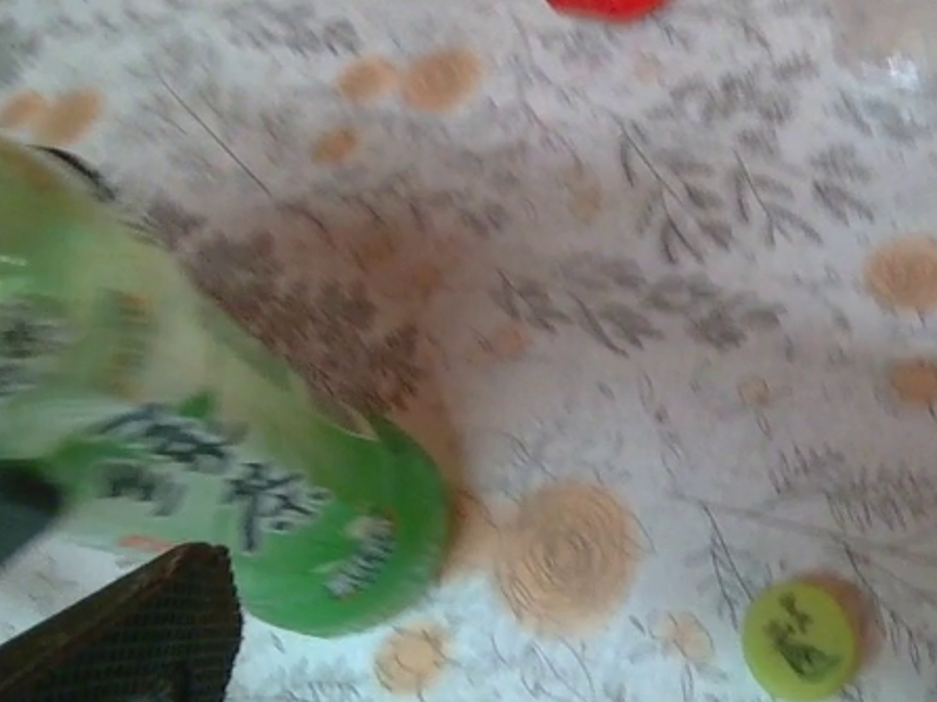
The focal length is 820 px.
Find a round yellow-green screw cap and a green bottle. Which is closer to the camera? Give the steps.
Round yellow-green screw cap: at (801, 640), depth ≈ 21.0 cm
Green bottle: at (70, 353), depth ≈ 12.8 cm
Depths: 12.8 < 21.0
Answer: green bottle
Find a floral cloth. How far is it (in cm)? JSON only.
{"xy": [573, 244], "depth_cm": 30.4}
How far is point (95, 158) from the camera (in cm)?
40.3
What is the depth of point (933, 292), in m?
0.259
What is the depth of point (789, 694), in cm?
20.6
